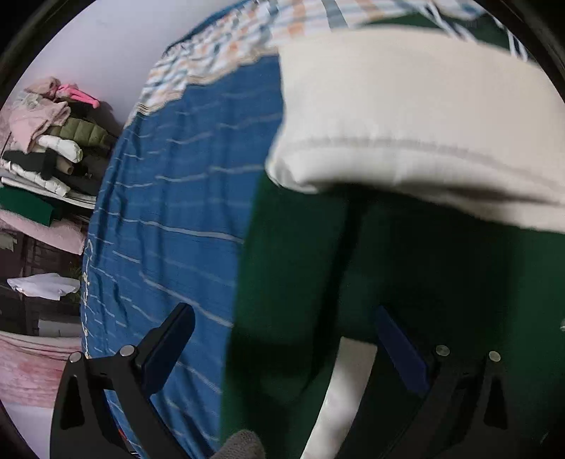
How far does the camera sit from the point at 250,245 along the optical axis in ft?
0.442

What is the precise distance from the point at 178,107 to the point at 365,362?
422 mm

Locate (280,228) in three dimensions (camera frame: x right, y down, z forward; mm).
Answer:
(-1, -14, 130)

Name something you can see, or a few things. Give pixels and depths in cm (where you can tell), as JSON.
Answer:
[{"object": "plaid sheet", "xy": [219, 53]}, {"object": "green jacket", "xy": [405, 282], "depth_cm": 10.5}, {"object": "blue striped bedspread", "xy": [169, 211], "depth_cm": 22.2}]

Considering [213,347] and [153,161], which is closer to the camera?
[213,347]

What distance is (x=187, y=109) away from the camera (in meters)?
0.262

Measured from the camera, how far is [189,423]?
0.504 feet

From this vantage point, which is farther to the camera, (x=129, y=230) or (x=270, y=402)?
(x=129, y=230)

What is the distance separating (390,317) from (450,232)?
0.062m

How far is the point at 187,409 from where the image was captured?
15.8 cm

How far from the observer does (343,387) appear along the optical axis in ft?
0.353

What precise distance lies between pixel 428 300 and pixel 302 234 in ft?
0.268

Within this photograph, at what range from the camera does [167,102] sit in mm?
313

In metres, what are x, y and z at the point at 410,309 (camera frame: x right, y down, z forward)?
(0.071, 0.032, 0.101)

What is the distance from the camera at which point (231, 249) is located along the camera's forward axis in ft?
0.541

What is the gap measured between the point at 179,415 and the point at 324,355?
180mm

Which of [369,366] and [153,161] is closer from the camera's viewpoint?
[369,366]

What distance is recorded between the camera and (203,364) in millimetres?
159
